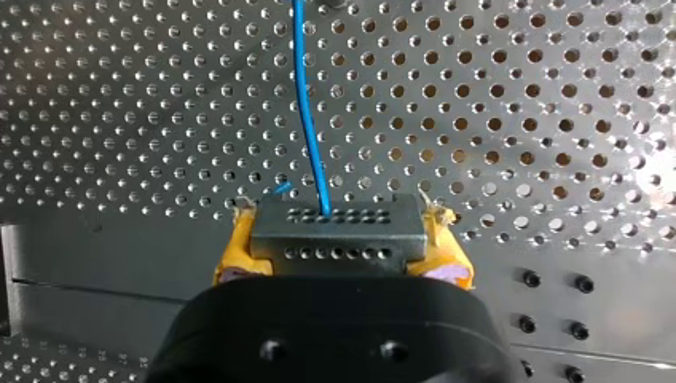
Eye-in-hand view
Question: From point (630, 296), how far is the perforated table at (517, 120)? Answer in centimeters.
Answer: 12.8 cm

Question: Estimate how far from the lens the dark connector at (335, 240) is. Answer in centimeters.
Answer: 12.1 cm

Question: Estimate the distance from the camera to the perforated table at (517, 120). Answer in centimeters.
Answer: 29.3 cm

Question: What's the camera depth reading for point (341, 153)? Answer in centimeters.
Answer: 32.9 cm

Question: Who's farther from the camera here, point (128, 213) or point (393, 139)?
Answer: point (128, 213)

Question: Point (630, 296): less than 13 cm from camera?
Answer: no

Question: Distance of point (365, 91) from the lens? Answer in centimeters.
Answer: 31.9 cm

